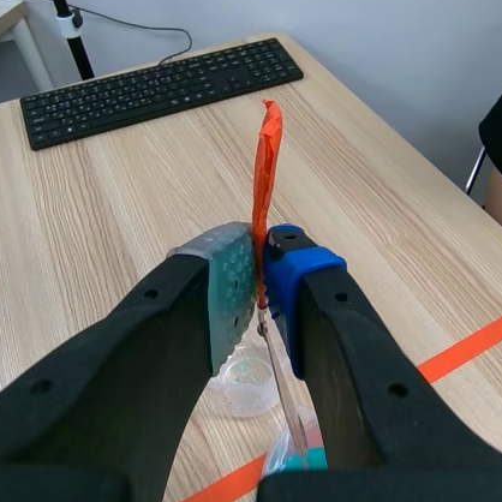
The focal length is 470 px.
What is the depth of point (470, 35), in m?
0.793
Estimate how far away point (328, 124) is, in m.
0.693
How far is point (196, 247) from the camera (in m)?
0.107
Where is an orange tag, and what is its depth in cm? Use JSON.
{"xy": [260, 234], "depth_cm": 12.8}
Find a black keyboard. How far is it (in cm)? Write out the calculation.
Pixel: (73, 113)
Edges: (26, 124), (290, 58)
Size in the image = sqrt((290 - 26)^2 + (124 - 58)^2) = 272 px
True size: about 41.6 cm
Distance = focal length * true size / size in the image = 470 * 41.6 / 272 = 71.9 cm
